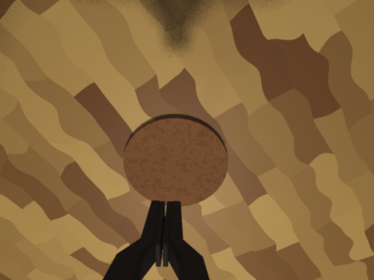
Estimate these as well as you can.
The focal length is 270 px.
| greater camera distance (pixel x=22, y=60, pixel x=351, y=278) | Pixel x=351, y=278 |
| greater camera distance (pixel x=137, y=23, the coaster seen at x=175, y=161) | The coaster seen at x=175, y=161 |
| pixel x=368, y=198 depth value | 292 millimeters |
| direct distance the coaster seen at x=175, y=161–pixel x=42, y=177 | 139 millimeters |
